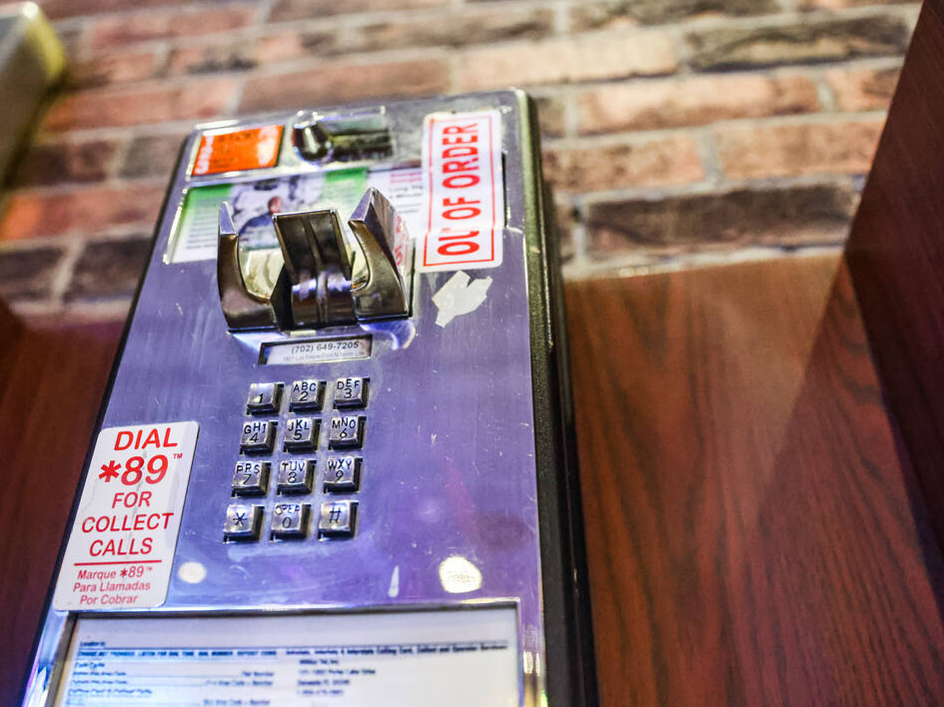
For the point at column 506, row 543 versus the phone handset cradle, the deeper object is the phone handset cradle.
The distance from the orange sticker at column 238, row 149 to the white information placard at column 128, row 518 is 0.249m.
The depth at the red brick at column 720, row 221 is 0.752m.
The z-distance from the camera to the orange sticker is 0.660m.
In camera coordinates, the phone number label at column 317, row 351 has a depth of 0.561m.
As for the point at column 536, row 18 and the white information placard at column 128, row 518, the farther away is the point at column 536, row 18.
Looking through the camera, the point at column 903, row 543 is about 0.580m away.
